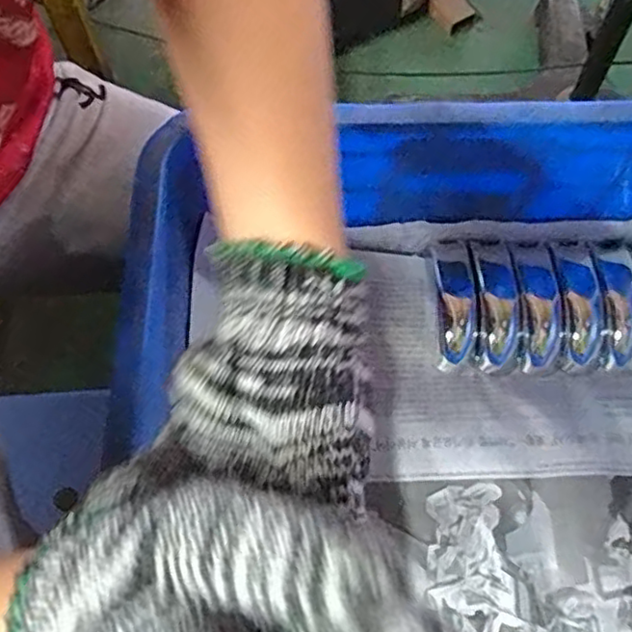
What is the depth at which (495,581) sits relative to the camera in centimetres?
44.5

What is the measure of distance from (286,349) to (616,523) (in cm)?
32.4

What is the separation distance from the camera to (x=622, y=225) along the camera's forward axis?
0.509 meters

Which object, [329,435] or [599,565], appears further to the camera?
[599,565]

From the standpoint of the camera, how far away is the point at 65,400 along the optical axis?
70.7 centimetres

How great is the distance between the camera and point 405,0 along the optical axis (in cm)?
121.0

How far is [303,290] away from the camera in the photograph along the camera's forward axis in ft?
0.840

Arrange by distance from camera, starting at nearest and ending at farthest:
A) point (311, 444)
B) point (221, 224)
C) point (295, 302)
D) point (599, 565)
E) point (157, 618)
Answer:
point (157, 618)
point (311, 444)
point (295, 302)
point (221, 224)
point (599, 565)

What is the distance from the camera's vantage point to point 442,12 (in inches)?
48.79

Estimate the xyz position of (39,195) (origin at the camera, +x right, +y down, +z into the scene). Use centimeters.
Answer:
(-18.6, -8.1, 43.6)

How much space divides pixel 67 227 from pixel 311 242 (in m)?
0.263

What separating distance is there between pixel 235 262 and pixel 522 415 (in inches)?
11.89

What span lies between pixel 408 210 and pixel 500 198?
6.7 centimetres

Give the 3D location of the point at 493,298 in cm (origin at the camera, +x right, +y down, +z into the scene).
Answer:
(14.1, -1.4, 51.2)

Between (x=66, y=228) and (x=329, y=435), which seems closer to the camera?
(x=329, y=435)

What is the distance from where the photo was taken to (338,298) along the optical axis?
0.842 feet

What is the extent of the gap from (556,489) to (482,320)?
13.8 cm

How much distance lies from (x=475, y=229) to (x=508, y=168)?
8.0 centimetres

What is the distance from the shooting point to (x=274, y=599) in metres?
0.151

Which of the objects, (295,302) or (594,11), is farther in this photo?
(594,11)

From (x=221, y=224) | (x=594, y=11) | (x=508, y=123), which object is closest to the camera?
(x=221, y=224)

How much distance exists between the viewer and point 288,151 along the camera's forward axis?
265 mm

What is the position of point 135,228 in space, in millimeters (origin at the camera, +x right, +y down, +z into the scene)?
(-104, -50, 374)
